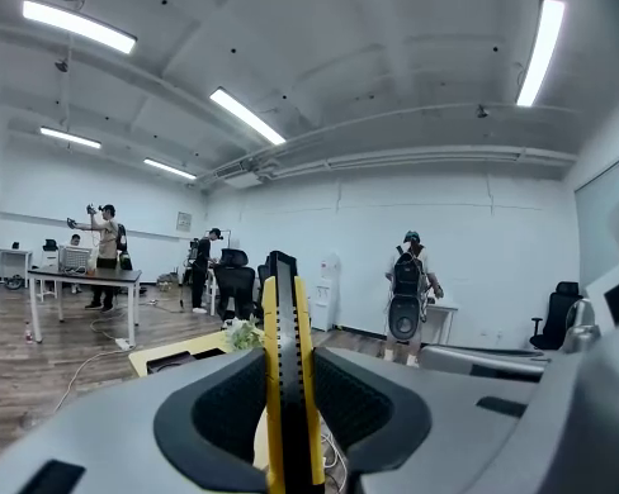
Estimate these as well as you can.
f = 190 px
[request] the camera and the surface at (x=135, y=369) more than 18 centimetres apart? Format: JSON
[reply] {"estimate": true}
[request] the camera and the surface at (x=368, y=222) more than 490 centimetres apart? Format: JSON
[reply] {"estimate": false}
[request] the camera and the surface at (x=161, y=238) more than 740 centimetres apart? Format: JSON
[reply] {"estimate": false}
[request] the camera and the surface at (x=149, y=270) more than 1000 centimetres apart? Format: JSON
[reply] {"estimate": false}
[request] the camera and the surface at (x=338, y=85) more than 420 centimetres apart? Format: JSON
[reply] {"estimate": false}
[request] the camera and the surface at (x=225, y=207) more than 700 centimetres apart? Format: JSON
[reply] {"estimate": false}
